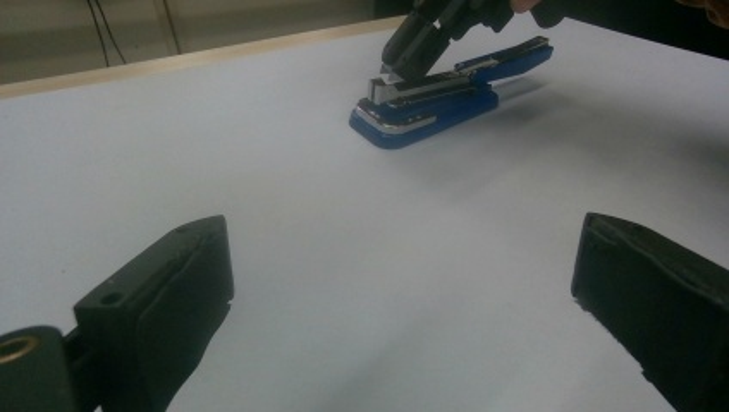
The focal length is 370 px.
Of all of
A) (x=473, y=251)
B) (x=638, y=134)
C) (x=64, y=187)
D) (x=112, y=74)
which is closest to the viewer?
(x=473, y=251)

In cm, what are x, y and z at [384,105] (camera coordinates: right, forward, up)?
(1.4, 27.8, 7.5)

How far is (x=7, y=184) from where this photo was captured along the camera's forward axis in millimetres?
234

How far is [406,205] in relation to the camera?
233 mm

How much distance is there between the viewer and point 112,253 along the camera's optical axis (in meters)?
0.20

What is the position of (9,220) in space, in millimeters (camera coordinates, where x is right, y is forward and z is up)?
(-203, 212, -8)

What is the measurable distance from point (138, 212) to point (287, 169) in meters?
0.09

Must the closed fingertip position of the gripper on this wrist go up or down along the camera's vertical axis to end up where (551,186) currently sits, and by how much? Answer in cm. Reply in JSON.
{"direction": "up", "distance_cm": 2.1}

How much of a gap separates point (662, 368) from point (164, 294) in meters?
0.09

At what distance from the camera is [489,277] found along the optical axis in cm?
19.4

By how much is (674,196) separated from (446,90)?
176mm

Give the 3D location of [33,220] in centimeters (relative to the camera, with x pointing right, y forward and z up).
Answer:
(-19.0, 21.2, -0.8)

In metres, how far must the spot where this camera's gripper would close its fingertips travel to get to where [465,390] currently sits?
0.08

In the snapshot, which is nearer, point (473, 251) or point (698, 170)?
point (473, 251)

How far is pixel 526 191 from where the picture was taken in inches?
9.77

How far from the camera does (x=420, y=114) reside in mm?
286

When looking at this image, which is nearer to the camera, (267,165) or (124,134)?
(267,165)

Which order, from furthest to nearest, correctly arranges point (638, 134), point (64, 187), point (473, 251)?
point (638, 134), point (64, 187), point (473, 251)

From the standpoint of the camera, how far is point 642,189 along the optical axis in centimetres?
25.4

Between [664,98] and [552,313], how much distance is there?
12.45 inches

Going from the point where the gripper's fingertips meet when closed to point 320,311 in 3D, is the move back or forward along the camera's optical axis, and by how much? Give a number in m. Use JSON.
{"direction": "forward", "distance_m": 0.063}

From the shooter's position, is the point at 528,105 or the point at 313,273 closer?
the point at 313,273

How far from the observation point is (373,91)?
0.28 meters

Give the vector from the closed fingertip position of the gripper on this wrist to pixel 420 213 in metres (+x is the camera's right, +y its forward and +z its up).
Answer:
(0.024, 0.115, 0.003)

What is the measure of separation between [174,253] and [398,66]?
229 millimetres

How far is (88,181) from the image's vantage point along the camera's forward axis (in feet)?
0.79
